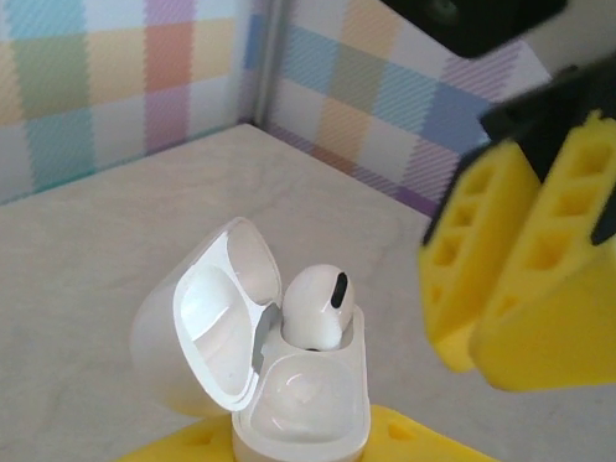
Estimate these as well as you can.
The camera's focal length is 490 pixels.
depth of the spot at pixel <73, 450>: 0.333 meters
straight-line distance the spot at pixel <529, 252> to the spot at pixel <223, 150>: 0.682 meters
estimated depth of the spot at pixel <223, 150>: 0.755 meters
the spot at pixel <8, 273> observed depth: 0.456 meters
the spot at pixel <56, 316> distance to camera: 0.427 meters
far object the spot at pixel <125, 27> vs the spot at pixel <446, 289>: The spot at pixel <125, 27>
